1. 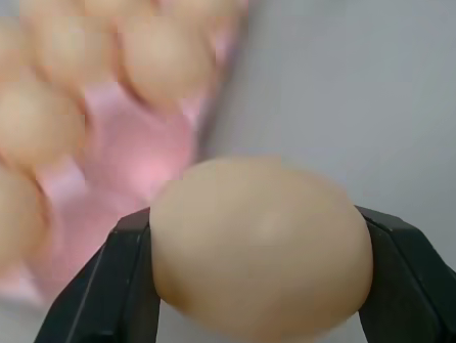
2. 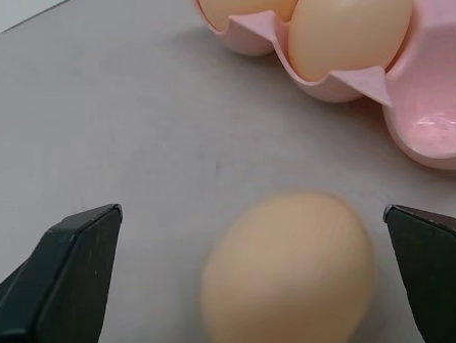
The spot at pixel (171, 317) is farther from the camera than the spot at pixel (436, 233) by 2.2 cm.
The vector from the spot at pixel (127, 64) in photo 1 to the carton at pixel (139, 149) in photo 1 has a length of 3.8 cm.
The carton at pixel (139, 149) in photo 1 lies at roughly 18.2 cm from the camera.
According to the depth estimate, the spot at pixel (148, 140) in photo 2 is 14.6 cm from the camera.
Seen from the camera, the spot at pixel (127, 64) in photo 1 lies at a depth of 17.9 cm.
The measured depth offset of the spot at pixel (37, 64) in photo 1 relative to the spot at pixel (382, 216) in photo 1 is 9.8 cm.
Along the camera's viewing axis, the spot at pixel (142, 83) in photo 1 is 17.6 cm out.
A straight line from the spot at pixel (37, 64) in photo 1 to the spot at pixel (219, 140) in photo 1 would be 9.4 cm long.
